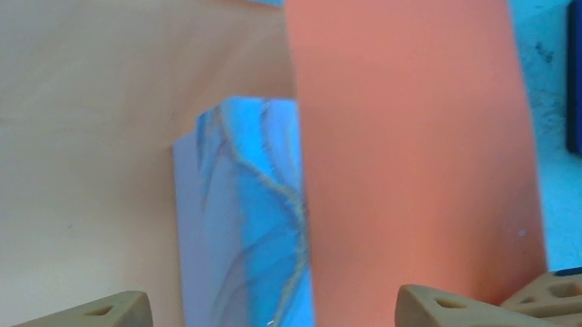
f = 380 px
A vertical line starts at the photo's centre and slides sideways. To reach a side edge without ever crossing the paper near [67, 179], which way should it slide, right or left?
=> right
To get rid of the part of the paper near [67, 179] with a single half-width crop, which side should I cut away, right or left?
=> left
